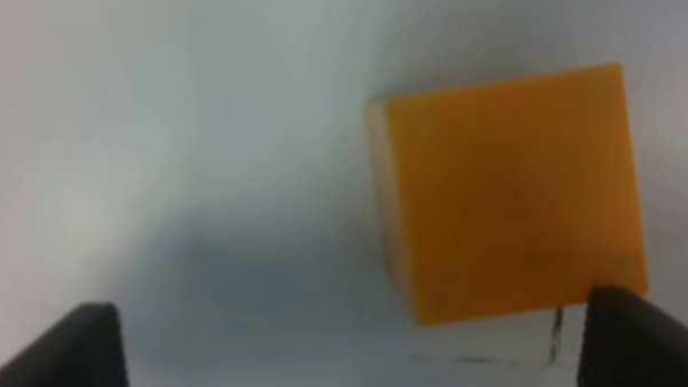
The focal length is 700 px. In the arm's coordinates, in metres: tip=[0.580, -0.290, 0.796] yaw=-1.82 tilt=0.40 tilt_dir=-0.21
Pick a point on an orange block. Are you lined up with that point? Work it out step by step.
Orange block: at (508, 185)
Spot straight below the gripper: (330, 288)
Error right in the picture ≈ 0.029 m
Error up in the picture ≈ 0.025 m
Picture right, in the arm's axes = (cos(yaw), sin(yaw)) = (cos(-1.82), sin(-1.82)) = (-0.247, -0.969)
Picture up, in the arm's axes = (-sin(yaw), cos(yaw)) = (0.969, -0.247)
Move = error right × picture right + error up × picture up = 0.029 × (-0.247, -0.969) + 0.025 × (0.969, -0.247) = (0.017, -0.034) m
New position = tip + move = (0.580, -0.290) + (0.017, -0.034) = (0.597, -0.324) m
Length of the move = √(0.017² + (-0.034)²) = 0.038 m
Lined up (within 0.02 m)? 0.038 ≥ 0.02, so no
